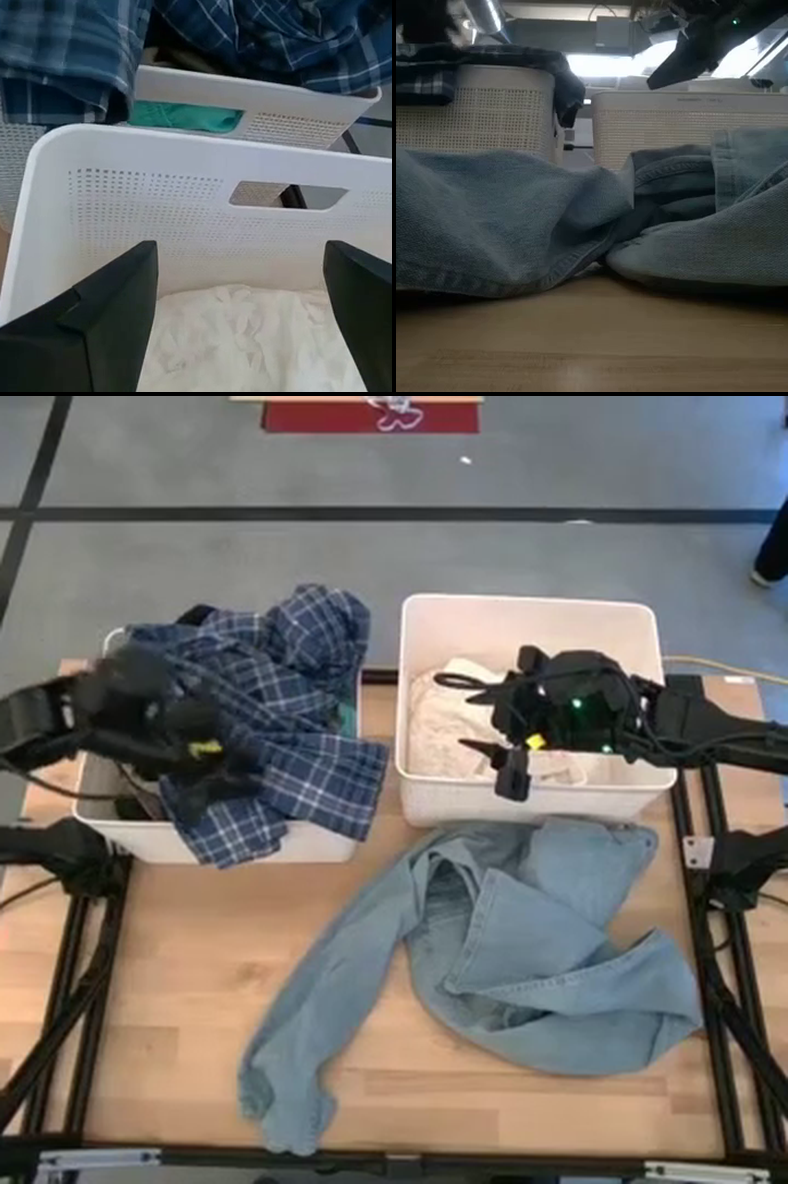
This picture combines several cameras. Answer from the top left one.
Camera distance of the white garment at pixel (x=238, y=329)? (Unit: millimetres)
299 millimetres or so.

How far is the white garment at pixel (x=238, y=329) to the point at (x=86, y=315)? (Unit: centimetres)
~26 centimetres

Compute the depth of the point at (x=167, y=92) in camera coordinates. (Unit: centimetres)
It's roughly 23 centimetres from the lens.

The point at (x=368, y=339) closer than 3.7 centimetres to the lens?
no

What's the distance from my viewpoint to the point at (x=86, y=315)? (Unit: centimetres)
Roughly 6 centimetres from the viewpoint.

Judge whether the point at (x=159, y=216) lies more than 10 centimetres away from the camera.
yes

